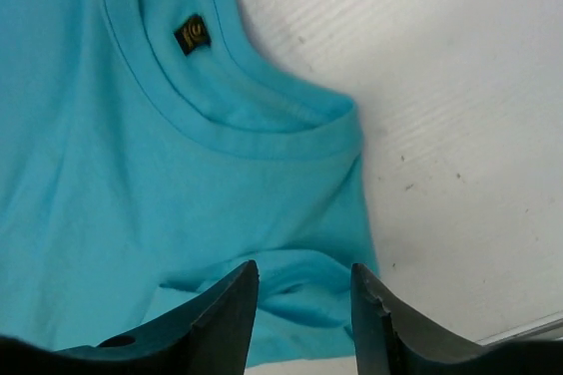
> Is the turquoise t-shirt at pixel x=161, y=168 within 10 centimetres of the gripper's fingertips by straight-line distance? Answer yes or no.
No
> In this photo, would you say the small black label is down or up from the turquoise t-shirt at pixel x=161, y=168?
up
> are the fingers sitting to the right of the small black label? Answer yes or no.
Yes
